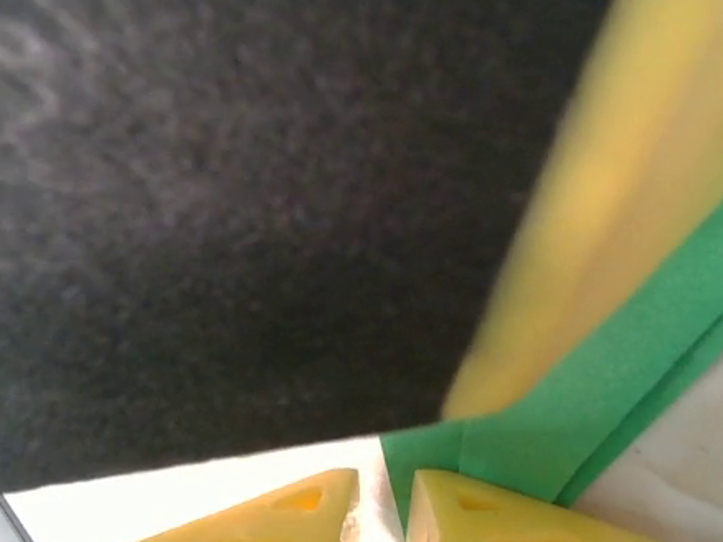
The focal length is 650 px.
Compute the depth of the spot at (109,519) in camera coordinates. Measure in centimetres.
14.7
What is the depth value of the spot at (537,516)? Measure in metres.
0.074
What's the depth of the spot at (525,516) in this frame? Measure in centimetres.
7.4
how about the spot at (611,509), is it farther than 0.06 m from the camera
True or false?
true
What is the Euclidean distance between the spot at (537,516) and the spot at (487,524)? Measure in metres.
0.006
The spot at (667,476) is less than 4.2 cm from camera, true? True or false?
false
